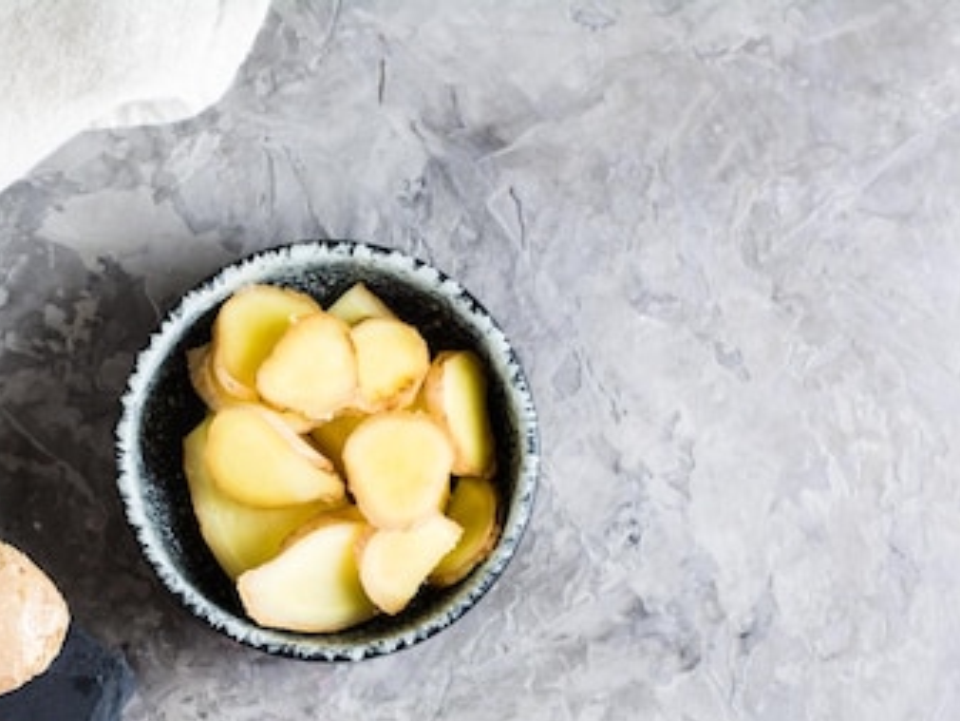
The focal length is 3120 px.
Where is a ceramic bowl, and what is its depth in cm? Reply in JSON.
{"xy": [183, 411], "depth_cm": 71.3}
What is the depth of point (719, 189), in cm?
73.2
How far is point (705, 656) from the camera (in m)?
0.72
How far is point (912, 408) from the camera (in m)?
0.73
